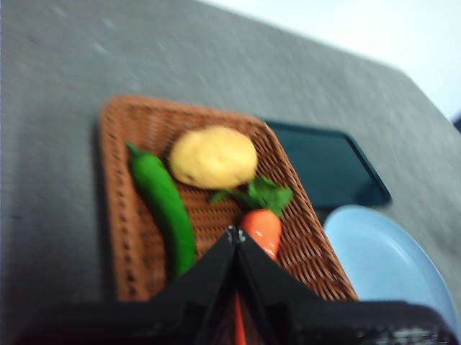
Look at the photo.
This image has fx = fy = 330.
If you ran np.fliplr on the photo, which side would the green pepper seen at 153,179 appear on, right or left? right
Bucketing x into two bins where bin 0 is the right half, which does the part of the blue plate seen at 387,267 fall in, column 0 or column 1? column 0
If the image were flipped top to bottom before planning, on which side, left or right, would the wicker basket seen at 149,122 appear? left
Between the blue plate seen at 387,267 and the image centre, which has the smaller pixel x-coordinate, the object or the centre? the centre
